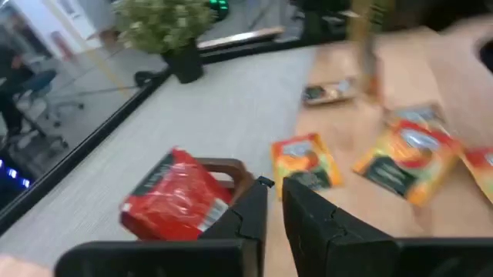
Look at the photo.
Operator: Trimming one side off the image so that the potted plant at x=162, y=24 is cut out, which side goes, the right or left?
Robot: left
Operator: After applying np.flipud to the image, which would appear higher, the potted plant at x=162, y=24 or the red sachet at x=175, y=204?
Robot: the red sachet
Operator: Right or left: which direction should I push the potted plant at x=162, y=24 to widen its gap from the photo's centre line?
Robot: left
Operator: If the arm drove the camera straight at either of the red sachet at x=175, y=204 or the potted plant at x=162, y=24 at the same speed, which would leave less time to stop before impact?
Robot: the red sachet
